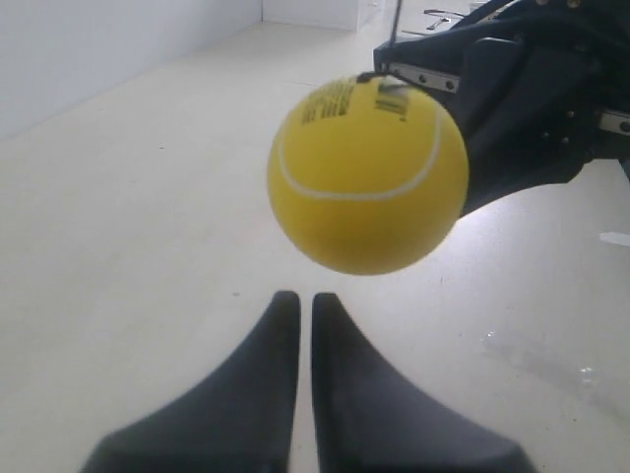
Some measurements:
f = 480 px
**Question:** I need to know: is point (426, 289) nearer the camera than point (174, 77) is?
[1] No [2] Yes
**Answer:** [2]

**Question:** how far between point (486, 403) and point (419, 47)
[1] 15.1 inches [2] 8.4 inches [3] 27.3 inches
**Answer:** [2]

**Question:** depth check: point (486, 403) vs point (419, 47), which is farther
[1] point (486, 403) [2] point (419, 47)
**Answer:** [1]

